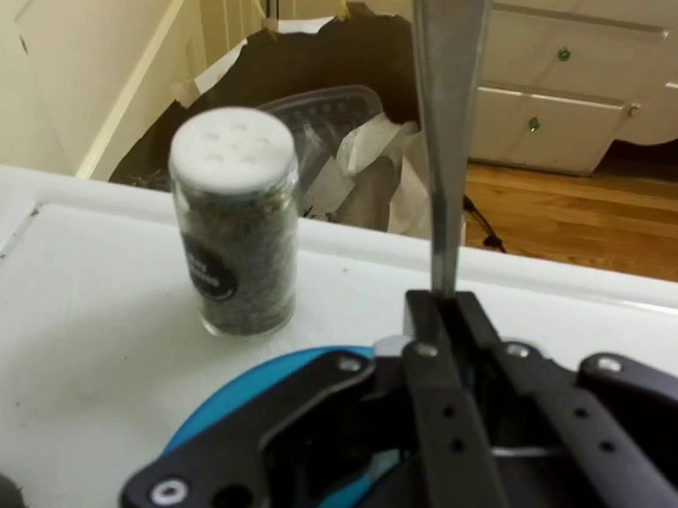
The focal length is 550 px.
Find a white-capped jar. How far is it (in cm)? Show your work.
Location: (231, 144)
Endpoints: (180, 227), (297, 215)
Size in the image = sqrt((297 - 180)^2 + (227 - 215)^2) = 118 px
Actual size: about 4.0 cm
Depth = focal length * actual size / size in the image = 550 * 4.0 / 118 = 18.6 cm
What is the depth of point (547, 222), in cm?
162.2
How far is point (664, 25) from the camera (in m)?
1.32
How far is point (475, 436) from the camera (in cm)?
9.2
